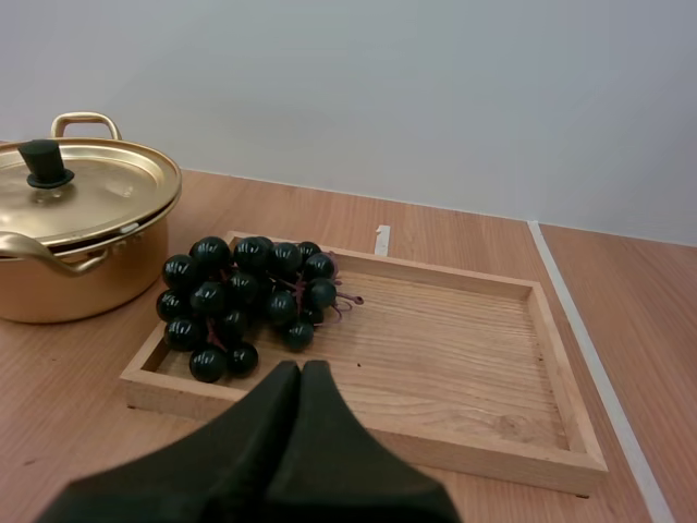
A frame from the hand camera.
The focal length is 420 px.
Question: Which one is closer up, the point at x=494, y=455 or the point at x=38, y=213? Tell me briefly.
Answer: I'd say the point at x=494, y=455.

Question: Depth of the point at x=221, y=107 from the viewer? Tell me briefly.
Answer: I'd say 450 mm.

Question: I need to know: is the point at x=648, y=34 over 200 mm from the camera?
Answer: Yep.

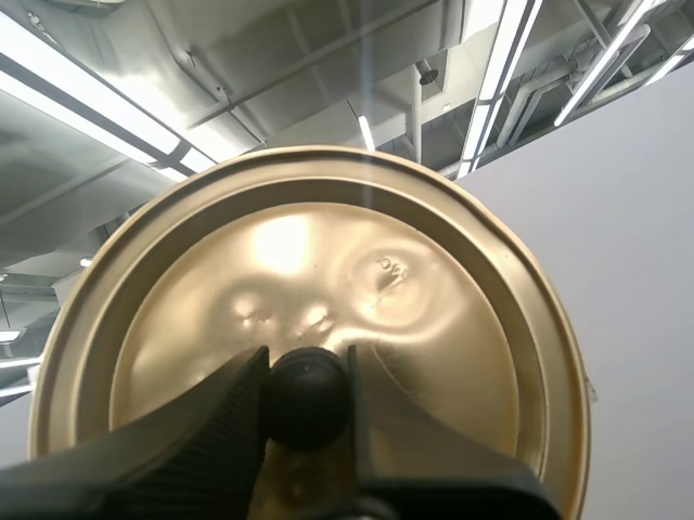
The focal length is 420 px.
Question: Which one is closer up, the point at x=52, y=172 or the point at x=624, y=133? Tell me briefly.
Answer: I'd say the point at x=624, y=133.

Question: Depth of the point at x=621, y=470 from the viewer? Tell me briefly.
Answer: I'd say 383 mm.

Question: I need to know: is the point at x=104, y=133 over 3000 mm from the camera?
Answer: Nope.

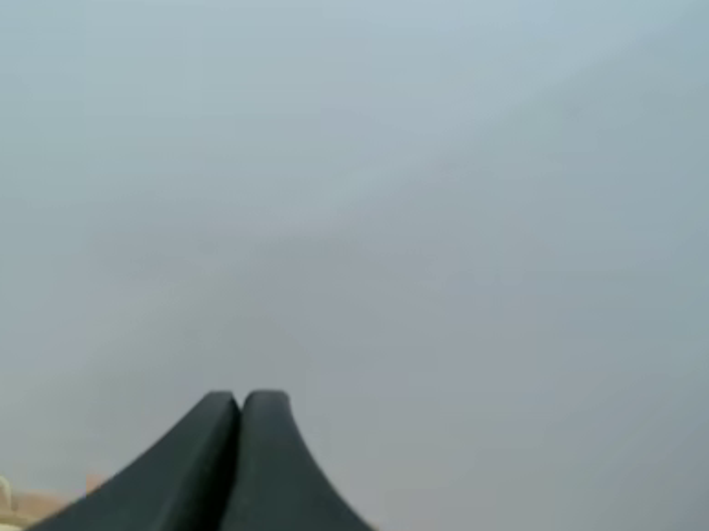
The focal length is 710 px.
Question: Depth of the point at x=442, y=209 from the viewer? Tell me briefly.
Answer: I'd say 508 mm.

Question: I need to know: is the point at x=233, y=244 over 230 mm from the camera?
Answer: Yep.

